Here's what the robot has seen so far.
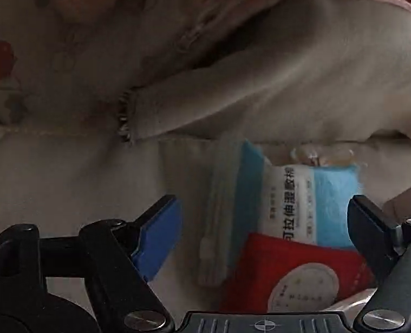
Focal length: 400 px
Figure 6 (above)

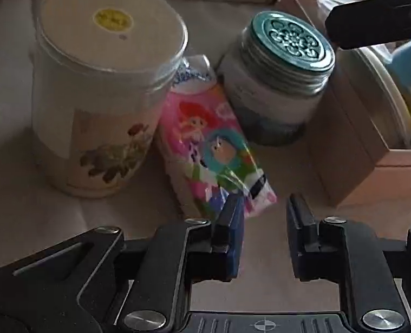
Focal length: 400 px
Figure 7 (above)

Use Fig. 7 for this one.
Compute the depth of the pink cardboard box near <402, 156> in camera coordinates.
257 millimeters

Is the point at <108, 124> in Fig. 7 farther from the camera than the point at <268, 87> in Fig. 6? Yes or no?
no

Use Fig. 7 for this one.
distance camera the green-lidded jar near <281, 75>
249 millimeters

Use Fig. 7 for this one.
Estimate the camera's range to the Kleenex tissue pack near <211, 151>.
243 millimeters

